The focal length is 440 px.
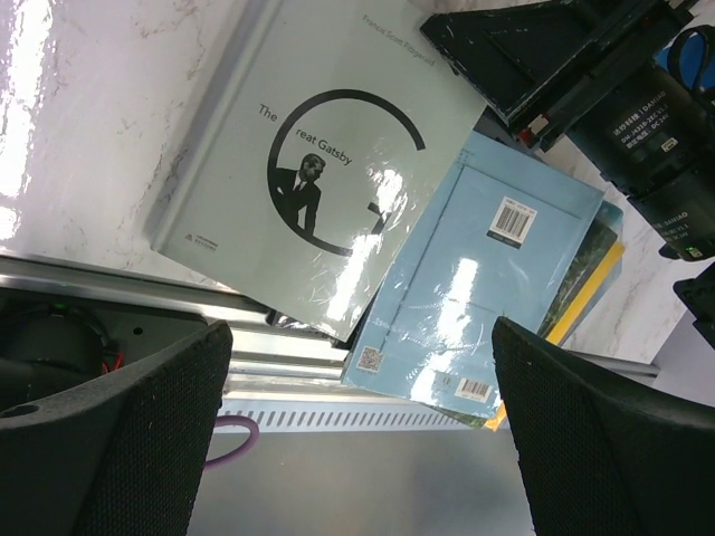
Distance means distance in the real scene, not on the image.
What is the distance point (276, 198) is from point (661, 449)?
25.9 centimetres

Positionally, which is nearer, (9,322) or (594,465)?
(594,465)

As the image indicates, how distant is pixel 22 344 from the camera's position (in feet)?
0.804

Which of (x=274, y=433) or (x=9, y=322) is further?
(x=274, y=433)

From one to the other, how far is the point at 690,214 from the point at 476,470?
0.527m

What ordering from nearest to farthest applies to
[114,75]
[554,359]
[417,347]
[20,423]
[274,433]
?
[20,423], [554,359], [114,75], [417,347], [274,433]

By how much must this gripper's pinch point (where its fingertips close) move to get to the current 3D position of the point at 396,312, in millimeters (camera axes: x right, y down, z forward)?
(26, 14, 189)

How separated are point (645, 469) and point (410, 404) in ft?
1.504

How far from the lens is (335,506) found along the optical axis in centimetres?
53.0

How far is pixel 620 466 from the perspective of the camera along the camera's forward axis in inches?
2.89

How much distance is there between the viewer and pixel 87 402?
3.13 inches

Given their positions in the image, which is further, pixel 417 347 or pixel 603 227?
pixel 603 227

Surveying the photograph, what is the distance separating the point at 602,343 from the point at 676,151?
0.500 meters

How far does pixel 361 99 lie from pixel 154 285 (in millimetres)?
198

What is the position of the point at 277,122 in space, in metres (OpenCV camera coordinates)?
(-0.055, -0.093, 0.276)

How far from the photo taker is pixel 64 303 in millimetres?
285

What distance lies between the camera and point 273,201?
290mm

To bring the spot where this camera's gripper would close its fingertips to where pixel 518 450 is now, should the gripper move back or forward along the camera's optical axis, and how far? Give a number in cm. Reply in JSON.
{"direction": "back", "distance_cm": 2.7}

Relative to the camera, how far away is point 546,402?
103 mm

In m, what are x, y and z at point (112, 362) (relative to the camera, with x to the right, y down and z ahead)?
(-0.182, 0.067, 0.313)

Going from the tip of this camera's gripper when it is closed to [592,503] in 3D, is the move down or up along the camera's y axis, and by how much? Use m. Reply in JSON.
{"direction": "down", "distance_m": 0.026}

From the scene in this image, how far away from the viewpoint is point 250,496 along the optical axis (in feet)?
1.502

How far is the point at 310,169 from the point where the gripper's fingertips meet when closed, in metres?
0.164

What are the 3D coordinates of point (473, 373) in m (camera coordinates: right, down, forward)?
(0.093, 0.089, 0.372)

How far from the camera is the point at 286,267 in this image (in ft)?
0.994

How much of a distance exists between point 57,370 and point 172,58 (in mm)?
188

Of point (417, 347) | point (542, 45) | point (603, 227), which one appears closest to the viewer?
point (542, 45)
